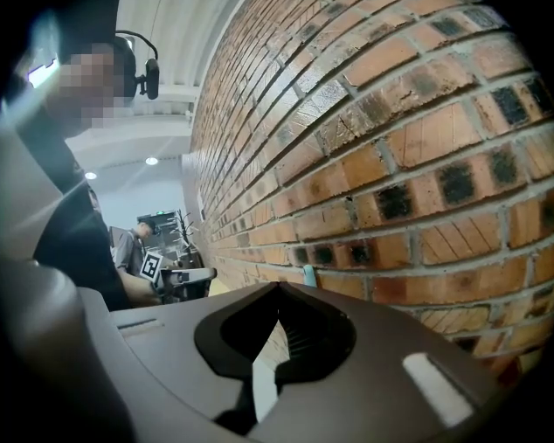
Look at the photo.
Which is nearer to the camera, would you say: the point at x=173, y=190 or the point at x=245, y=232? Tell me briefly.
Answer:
The closer one is the point at x=245, y=232.
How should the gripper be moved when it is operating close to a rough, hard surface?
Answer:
It should be moved slowly and kept clear of the surface so that its jaws do not scrape or strike it.
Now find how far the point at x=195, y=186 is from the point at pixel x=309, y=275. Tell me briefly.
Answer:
1.600 metres or so.
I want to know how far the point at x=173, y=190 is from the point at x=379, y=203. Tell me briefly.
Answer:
It comes to 6.363 metres.
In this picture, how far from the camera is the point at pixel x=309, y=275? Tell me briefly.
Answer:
About 0.250 metres.
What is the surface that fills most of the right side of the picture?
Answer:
A brick wall
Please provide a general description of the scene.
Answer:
The photo is a wide-angle indoor view from behind a gripper with dark jaws, with a brick wall running along one side. A person wearing a headset stands close by on the left, and another person is visible farther back. The ceiling is pale and has lights in it.
